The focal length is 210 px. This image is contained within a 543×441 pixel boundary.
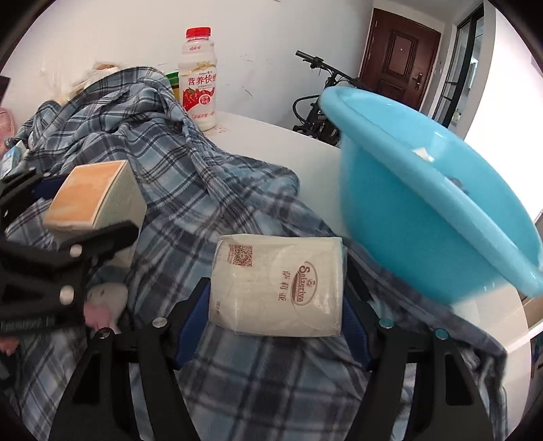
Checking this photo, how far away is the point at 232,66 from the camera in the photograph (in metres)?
0.792

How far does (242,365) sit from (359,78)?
4.139 metres

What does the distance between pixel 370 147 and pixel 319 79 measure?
2.120 metres

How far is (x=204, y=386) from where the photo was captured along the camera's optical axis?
0.102 meters

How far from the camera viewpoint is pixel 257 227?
16.4cm

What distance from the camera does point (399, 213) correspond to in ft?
0.354

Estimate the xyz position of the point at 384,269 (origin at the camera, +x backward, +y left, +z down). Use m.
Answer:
(-0.122, -0.075, 0.028)

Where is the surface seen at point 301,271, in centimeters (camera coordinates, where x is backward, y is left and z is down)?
(-10.3, -1.5, 2.3)

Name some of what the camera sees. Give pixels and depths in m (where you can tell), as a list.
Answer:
- tissue pack (276,285): 0.103 m
- blue basin (424,203)

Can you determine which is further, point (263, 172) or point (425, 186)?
point (263, 172)

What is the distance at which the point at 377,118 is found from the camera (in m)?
0.223

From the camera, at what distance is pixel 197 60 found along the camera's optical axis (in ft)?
0.747

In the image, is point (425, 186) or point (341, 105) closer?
point (425, 186)

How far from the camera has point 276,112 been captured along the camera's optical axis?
4.452ft

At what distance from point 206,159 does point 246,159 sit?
0.052m

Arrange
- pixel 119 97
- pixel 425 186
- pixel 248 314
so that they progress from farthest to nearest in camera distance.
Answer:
pixel 119 97
pixel 248 314
pixel 425 186

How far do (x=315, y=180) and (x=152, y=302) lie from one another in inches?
8.93

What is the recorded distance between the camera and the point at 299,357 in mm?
122
